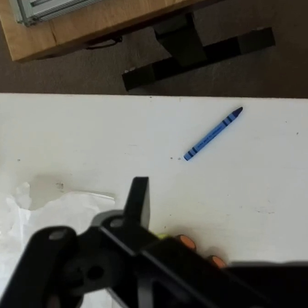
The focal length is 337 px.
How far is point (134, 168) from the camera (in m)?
0.403
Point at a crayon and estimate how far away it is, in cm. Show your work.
Location: (213, 135)
Endpoints: (184, 159), (242, 107)
Apparent span = √((242 - 184)² + (159 - 107)²) = 78 px
Physical span ≈ 8.7 cm
Depth = focal length × physical span / apparent span = 337 × 8.7 / 78 = 37.6 cm
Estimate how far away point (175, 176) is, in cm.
39.6
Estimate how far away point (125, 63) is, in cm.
137.1
